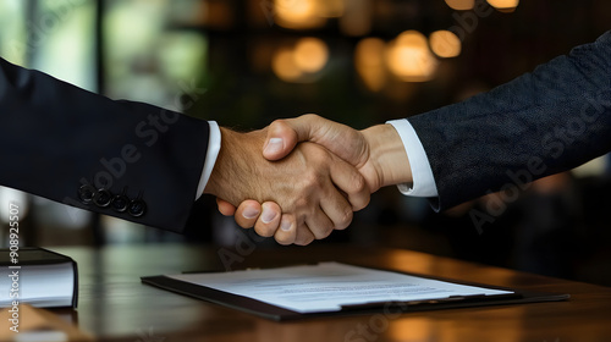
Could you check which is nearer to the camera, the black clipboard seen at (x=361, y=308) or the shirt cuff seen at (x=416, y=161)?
The closer one is the black clipboard.
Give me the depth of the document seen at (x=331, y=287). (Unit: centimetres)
Roughly 119.6 cm.
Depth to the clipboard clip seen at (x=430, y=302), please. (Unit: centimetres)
That's 111.9 cm.
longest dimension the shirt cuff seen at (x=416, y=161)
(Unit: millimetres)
Best guess, 95 mm.
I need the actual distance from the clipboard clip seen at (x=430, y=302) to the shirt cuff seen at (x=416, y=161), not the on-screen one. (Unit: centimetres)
I get 37.8 cm.
